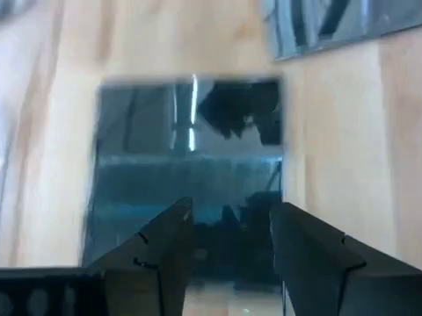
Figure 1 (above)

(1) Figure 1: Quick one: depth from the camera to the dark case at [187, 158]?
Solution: around 18.5 centimeters
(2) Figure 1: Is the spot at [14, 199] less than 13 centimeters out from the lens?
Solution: no
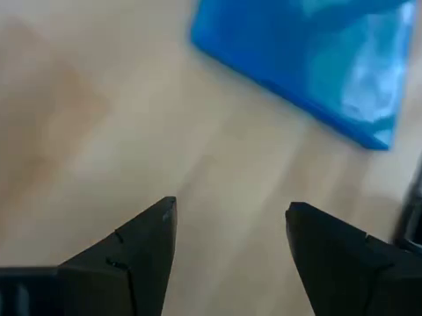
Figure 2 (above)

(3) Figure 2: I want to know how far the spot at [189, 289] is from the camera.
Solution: around 14.1 centimeters
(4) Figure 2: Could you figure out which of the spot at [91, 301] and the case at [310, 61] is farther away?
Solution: the case at [310, 61]
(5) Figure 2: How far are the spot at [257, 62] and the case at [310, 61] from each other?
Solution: around 4.5 centimeters
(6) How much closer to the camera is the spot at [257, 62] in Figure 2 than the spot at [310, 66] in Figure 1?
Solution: 2.9 centimeters
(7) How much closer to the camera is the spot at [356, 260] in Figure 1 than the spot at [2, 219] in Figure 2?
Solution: 3.5 centimeters
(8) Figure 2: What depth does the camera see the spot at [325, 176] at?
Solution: around 20.1 centimeters
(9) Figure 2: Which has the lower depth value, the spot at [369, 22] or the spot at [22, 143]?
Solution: the spot at [22, 143]
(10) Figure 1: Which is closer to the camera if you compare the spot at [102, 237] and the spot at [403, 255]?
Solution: the spot at [403, 255]
